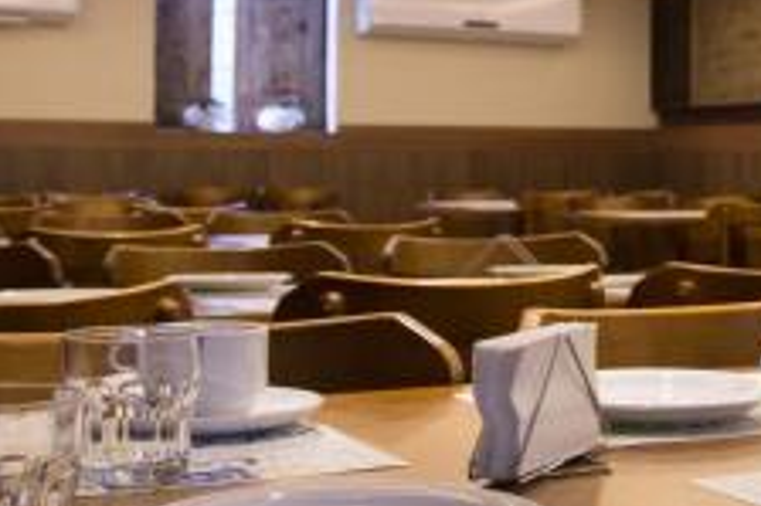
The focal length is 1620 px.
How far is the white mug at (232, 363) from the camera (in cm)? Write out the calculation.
Edges: (232, 320), (232, 414)
True size ≈ 8.9 cm
Size in the image = 414 - 320 = 94 px
Depth = focal length × true size / size in the image = 1620 × 8.9 / 94 = 153.4 cm
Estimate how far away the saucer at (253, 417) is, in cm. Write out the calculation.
Edges: (192, 423), (322, 401)
True size ≈ 12.3 cm
Size in the image = √((322 - 192)² + (423 - 401)²) = 132 px
Depth = focal length × true size / size in the image = 1620 × 12.3 / 132 = 151.0 cm
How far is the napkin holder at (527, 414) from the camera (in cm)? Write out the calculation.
Edges: (533, 327), (533, 481)
True size ≈ 12.2 cm
Size in the image = 481 - 327 = 154 px
Depth = focal length × true size / size in the image = 1620 × 12.2 / 154 = 128.3 cm
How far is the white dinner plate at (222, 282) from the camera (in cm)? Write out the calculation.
Edges: (165, 278), (294, 278)
True size ≈ 26.7 cm
Size in the image = 294 - 165 = 129 px
Depth = focal length × true size / size in the image = 1620 × 26.7 / 129 = 335.3 cm
